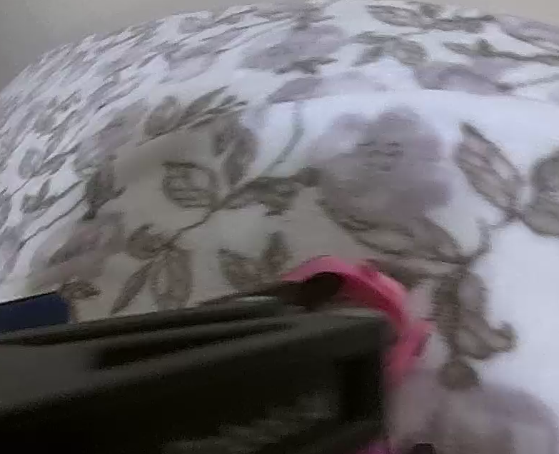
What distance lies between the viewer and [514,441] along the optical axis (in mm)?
99

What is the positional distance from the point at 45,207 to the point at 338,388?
10.76 inches

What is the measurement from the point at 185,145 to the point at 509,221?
17.2 cm

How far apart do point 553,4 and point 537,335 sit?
0.260 m

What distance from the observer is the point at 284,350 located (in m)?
0.048

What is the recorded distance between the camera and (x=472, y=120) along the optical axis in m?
0.186

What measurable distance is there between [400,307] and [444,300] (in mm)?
20

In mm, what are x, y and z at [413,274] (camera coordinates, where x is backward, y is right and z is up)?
(-145, 45, -16)

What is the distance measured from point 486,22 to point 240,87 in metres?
0.166

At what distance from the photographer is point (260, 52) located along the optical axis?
29.8 cm

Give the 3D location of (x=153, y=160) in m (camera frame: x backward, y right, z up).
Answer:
(-0.245, -0.072, 0.040)

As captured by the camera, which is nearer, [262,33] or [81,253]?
[81,253]

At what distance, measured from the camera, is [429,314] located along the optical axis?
0.439ft

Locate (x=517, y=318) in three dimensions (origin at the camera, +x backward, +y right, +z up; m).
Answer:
(-0.123, 0.075, -0.027)

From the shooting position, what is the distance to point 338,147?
0.654ft

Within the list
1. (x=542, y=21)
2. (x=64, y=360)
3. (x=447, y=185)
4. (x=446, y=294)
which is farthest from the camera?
(x=542, y=21)

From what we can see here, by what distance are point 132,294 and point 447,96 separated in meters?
0.173

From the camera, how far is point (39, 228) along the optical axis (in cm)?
25.3

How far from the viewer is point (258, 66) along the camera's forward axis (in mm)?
284

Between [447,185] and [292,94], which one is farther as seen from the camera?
[292,94]

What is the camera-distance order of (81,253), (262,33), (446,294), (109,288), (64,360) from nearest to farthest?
(64,360) < (446,294) < (109,288) < (81,253) < (262,33)

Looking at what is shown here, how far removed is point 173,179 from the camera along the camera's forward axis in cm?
22.7

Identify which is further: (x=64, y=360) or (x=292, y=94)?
(x=292, y=94)
